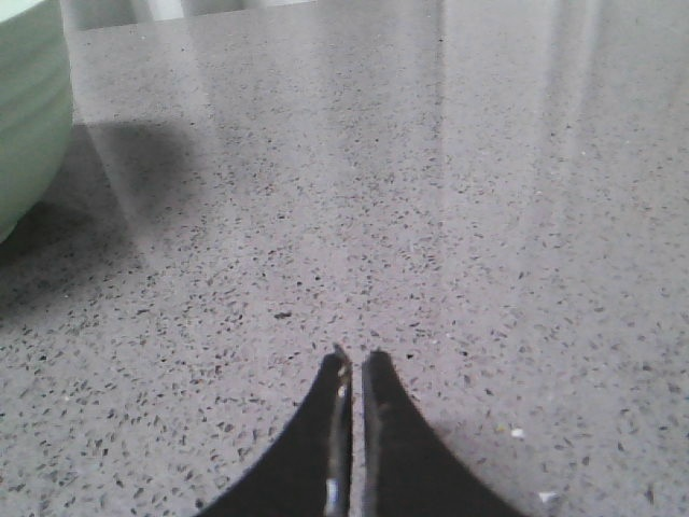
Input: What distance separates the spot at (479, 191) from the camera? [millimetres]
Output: Approx. 248 millimetres.
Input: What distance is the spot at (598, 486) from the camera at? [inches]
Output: Approx. 5.3 inches.
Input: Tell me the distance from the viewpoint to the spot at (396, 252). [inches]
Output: Approx. 8.5 inches.
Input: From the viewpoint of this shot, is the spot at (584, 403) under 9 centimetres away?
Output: No.
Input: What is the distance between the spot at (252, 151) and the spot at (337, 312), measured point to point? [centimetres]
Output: Approx. 14.7 centimetres.
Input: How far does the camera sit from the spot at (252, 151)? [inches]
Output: Approx. 12.0 inches.
